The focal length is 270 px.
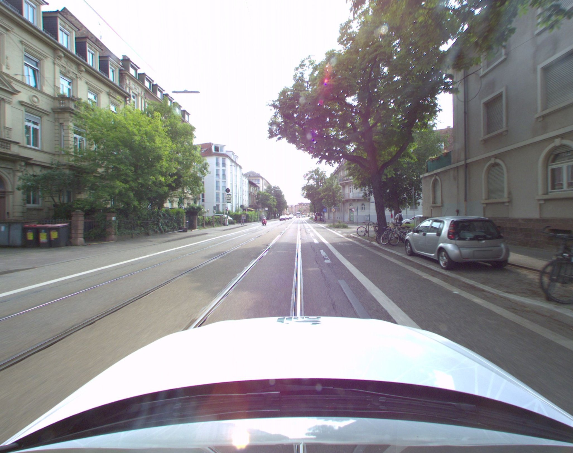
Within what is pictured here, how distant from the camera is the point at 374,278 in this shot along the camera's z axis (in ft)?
21.5

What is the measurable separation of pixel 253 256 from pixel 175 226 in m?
16.9

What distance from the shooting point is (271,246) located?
1343cm

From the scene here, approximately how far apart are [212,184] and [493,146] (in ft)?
188

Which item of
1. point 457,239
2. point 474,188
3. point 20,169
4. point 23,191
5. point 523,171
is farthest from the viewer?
point 20,169

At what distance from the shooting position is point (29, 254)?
11.2 m

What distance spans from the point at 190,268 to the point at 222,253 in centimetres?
312

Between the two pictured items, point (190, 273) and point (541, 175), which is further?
point (541, 175)

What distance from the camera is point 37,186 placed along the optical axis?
15.8 m

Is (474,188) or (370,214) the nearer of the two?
(474,188)

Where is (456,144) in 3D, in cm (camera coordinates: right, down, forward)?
(965, -461, 1482)

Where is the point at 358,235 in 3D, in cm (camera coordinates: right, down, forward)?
(485, 63, 1821)

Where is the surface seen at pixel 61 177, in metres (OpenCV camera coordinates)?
(-12.70, -2.75, 15.62)

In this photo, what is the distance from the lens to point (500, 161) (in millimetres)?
11489

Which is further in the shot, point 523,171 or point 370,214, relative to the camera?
point 370,214

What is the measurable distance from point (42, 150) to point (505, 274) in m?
25.6

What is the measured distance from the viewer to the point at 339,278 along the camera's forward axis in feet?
21.0

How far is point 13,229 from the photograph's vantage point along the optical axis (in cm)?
1312

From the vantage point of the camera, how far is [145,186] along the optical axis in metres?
18.8

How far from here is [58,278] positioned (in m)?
7.16

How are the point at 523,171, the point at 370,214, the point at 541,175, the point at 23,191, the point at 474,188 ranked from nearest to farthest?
the point at 541,175 → the point at 523,171 → the point at 474,188 → the point at 23,191 → the point at 370,214

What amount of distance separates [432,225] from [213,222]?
30322 millimetres

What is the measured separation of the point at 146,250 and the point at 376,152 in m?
13.4
